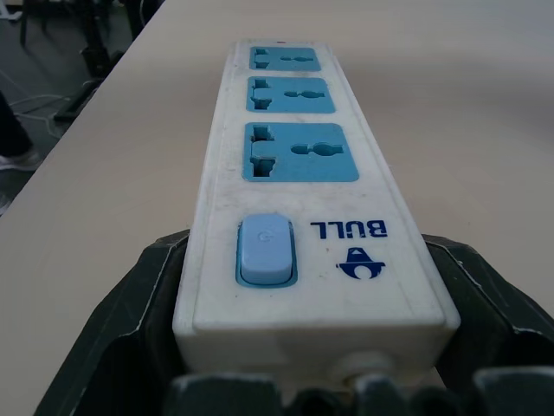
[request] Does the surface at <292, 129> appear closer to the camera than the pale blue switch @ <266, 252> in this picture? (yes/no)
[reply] no
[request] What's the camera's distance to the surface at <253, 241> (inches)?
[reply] It's roughly 2.7 inches from the lens.
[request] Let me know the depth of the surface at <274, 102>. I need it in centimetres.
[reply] It's roughly 12.2 centimetres from the lens.
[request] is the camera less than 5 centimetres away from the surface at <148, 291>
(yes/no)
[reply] no
